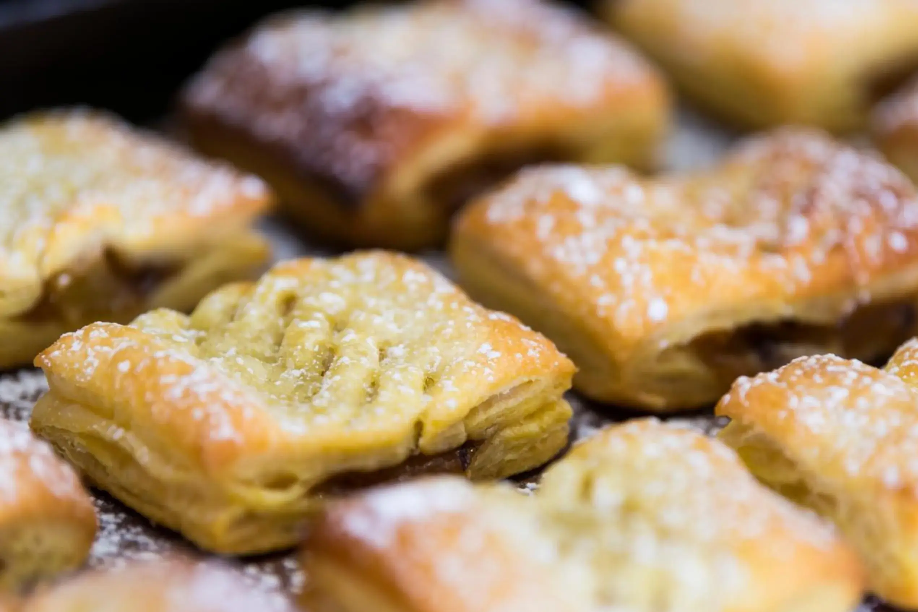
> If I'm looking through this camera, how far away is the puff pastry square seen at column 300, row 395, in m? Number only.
0.283
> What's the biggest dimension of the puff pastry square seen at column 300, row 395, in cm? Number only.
7.5
